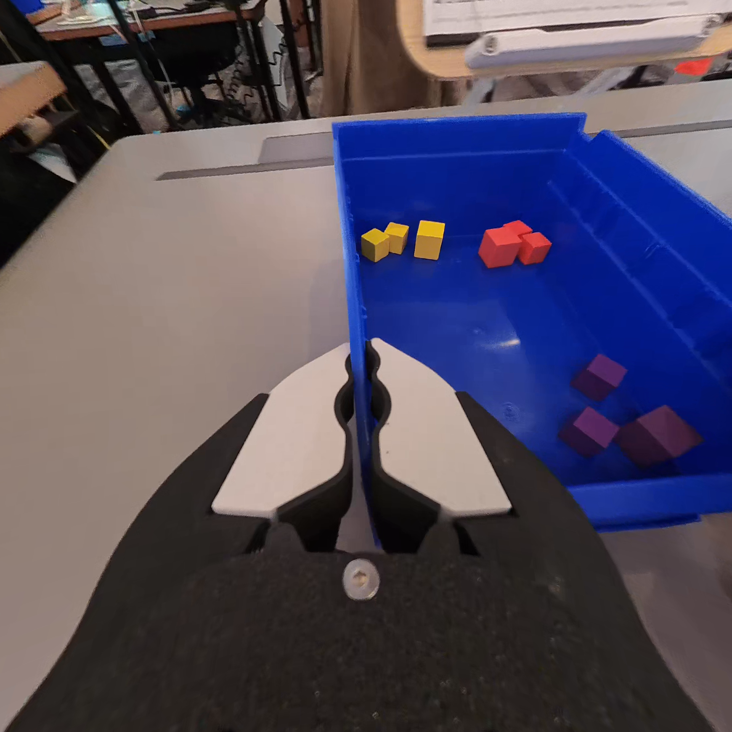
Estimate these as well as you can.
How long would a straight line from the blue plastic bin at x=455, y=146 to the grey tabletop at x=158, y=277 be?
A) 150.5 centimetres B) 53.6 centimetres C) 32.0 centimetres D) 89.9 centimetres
C
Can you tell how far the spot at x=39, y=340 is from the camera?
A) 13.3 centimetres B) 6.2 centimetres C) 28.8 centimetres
C
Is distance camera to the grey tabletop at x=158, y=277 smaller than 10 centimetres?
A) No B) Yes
A
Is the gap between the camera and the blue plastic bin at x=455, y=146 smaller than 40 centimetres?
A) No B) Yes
B
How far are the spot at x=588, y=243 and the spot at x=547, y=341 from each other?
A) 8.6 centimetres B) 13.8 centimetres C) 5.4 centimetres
A
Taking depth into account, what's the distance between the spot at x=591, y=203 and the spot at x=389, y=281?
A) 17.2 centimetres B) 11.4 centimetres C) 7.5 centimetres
A
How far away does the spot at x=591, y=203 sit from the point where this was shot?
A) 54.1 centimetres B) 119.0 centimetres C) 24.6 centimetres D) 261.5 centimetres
C
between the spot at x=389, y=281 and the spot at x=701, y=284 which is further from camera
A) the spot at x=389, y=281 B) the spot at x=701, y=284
A
